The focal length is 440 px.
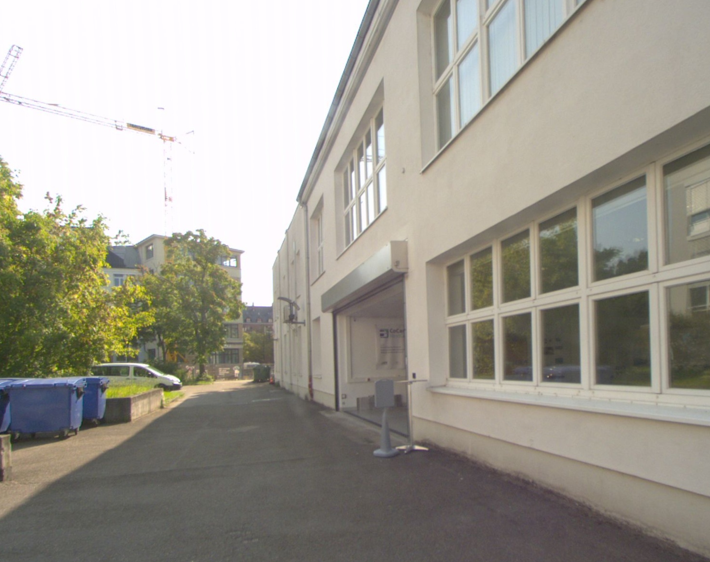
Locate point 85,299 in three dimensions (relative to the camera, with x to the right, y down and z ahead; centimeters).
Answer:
(-883, 75, 1569)

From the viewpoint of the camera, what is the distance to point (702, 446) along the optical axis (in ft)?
8.30

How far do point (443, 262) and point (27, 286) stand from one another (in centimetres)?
1395

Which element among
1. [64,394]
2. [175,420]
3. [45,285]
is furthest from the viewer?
[45,285]

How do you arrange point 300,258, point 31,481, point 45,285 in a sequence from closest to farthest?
point 31,481, point 45,285, point 300,258

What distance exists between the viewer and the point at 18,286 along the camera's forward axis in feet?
43.8

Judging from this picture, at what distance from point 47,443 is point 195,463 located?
514 centimetres

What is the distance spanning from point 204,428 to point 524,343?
8.78m

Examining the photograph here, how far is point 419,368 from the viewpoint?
7.33 meters

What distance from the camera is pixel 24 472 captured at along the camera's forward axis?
24.2ft

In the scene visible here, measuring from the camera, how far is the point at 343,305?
11.5 meters

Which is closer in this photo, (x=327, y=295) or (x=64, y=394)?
(x=64, y=394)

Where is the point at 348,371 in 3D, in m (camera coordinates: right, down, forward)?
(-0.19, 2.90, 13.88)

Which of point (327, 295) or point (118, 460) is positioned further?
point (327, 295)

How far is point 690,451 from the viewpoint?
2.63 metres

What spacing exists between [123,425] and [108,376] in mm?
14668

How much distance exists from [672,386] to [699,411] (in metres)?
0.29

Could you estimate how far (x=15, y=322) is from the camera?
14999 millimetres

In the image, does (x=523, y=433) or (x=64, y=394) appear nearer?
(x=523, y=433)

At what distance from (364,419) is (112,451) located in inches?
276

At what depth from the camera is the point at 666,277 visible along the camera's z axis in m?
3.35

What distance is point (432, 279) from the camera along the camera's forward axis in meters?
7.34

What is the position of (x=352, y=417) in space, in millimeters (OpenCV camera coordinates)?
(-57, 4158, 12964)
